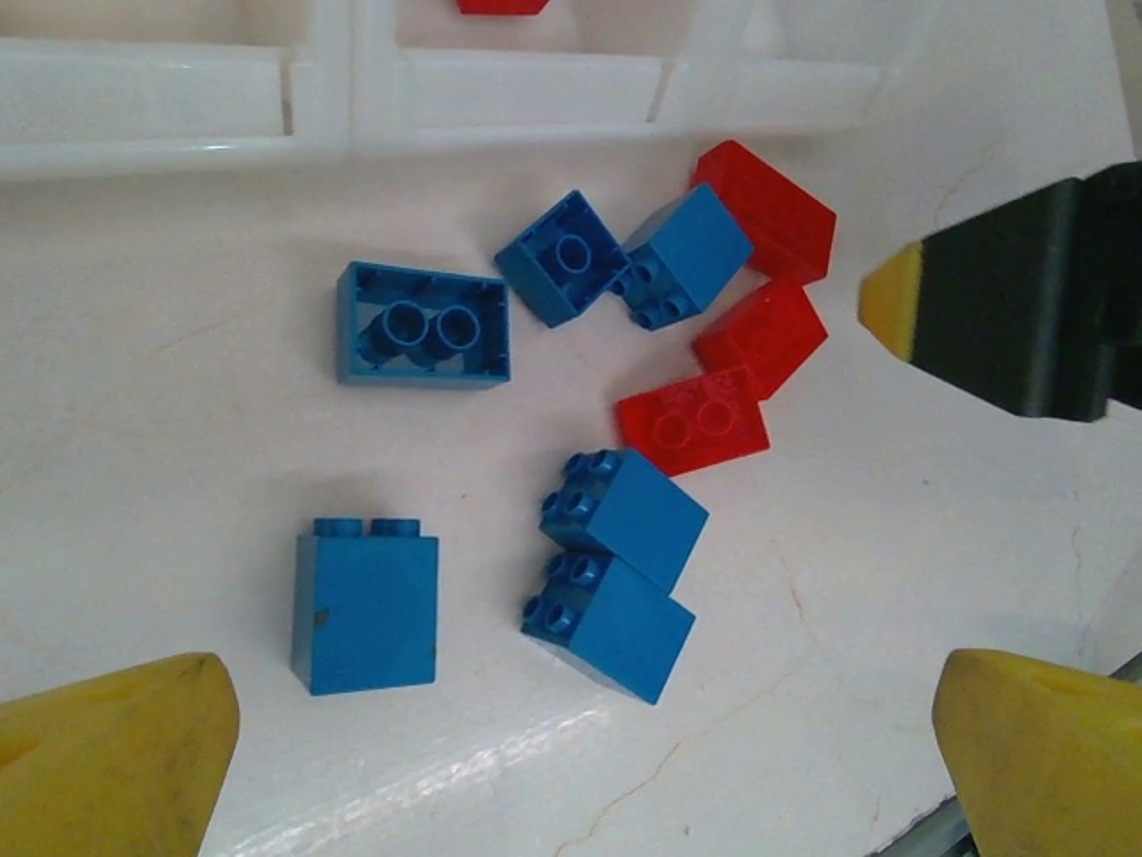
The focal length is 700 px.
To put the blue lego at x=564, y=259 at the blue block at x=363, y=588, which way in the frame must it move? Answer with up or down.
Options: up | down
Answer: down
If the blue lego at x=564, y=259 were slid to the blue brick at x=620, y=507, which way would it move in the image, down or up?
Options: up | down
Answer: down
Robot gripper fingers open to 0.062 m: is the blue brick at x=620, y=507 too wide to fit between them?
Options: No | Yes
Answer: No
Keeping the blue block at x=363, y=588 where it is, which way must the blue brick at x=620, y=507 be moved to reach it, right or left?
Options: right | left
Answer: left
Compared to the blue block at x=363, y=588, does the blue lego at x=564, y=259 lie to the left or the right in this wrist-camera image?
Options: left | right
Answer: right
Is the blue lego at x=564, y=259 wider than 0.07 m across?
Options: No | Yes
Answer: No
